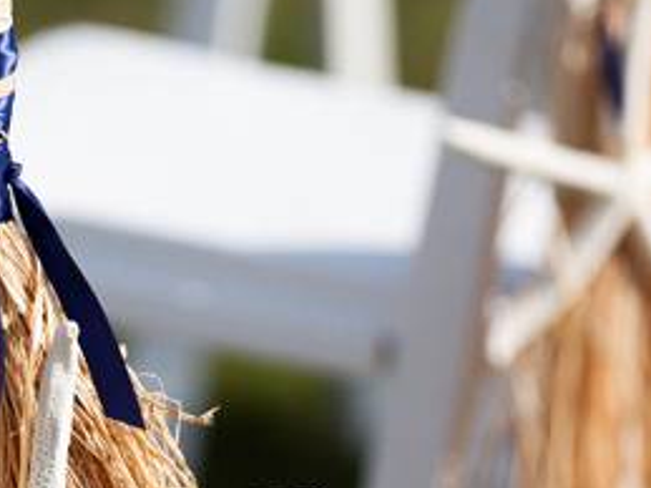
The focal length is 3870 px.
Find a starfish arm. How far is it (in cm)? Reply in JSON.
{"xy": [531, 157], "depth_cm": 197.9}
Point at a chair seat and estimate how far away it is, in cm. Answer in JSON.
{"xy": [237, 194], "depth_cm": 238.0}
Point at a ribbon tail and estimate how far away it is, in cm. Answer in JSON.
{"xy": [81, 310], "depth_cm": 158.2}
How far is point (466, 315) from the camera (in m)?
2.10
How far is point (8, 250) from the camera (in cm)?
159.0
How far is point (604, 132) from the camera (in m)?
2.01
